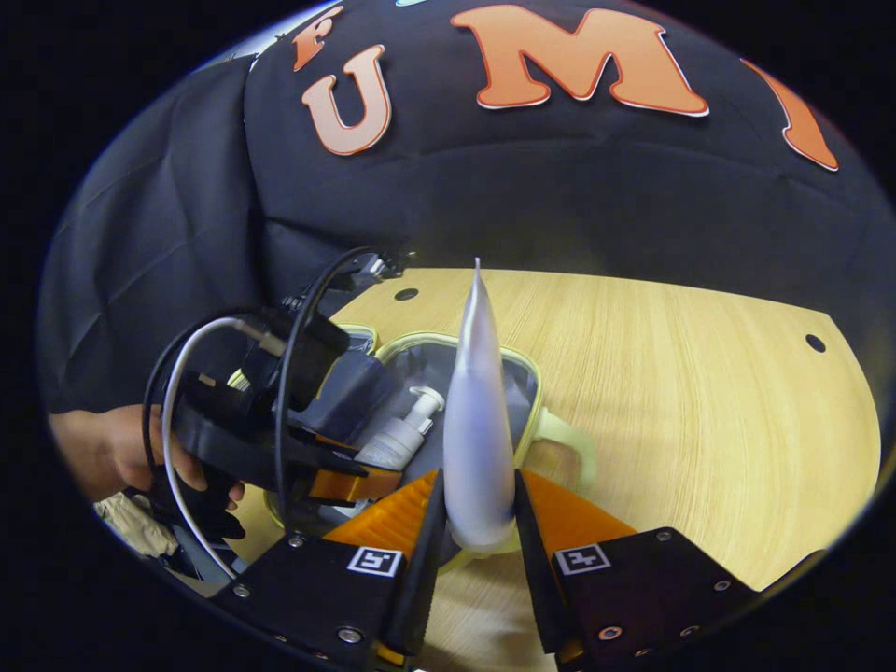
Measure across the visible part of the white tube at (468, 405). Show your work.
Actual size ≈ 2.4 cm
Opposite edges: (446, 405), (505, 405)
Size in the image = 505 − 446 = 59 px
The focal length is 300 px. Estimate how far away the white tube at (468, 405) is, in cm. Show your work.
Distance from the camera = focal length × actual size ÷ size in the image = 300 × 2.4 ÷ 59 = 12.2 cm
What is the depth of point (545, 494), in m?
0.113
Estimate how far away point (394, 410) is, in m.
0.340
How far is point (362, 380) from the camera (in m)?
0.321
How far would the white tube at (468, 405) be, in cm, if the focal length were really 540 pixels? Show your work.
Distance from the camera = focal length × actual size ÷ size in the image = 540 × 2.4 ÷ 59 = 22.0 cm
